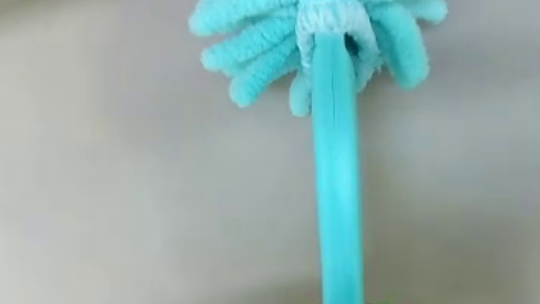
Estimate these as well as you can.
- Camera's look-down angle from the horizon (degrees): 76
